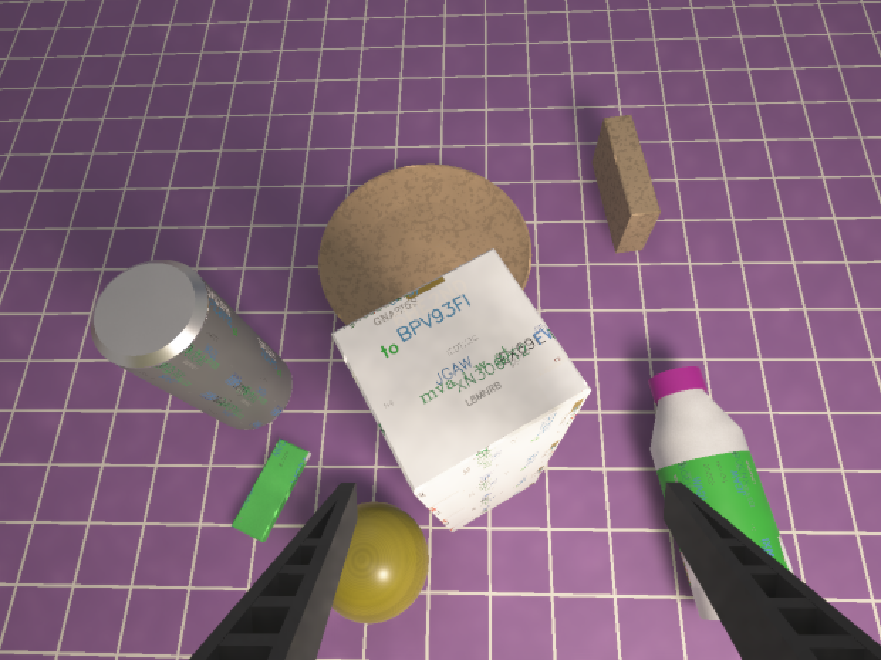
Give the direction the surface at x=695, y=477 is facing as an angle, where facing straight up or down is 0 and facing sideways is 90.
34°
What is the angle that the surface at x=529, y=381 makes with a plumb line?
90°
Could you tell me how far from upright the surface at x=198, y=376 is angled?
0°
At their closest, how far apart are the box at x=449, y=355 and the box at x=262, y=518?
6.2 cm
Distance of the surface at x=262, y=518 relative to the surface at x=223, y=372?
10.5 cm
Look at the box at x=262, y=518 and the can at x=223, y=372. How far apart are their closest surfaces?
1.3 cm
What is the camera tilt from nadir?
22°
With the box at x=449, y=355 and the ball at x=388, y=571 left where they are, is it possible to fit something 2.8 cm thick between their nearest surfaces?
no
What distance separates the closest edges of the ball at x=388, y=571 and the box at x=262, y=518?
4.2 cm
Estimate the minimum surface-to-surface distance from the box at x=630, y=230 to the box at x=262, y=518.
24.2 cm
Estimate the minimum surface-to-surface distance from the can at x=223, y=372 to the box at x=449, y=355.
8.5 cm
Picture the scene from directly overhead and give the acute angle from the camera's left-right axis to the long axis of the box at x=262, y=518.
65°
